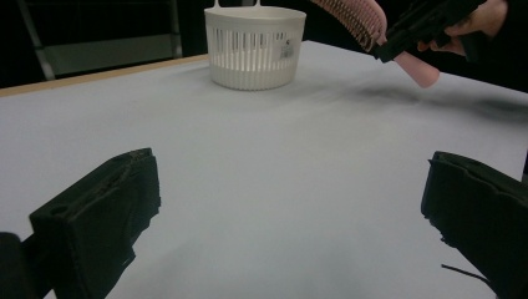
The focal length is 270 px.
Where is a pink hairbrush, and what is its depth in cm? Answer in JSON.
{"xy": [360, 15], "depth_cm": 33.0}
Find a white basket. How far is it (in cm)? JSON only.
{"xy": [253, 33], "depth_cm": 35.6}
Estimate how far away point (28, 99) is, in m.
0.343
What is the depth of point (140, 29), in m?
1.707
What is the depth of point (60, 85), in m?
0.432
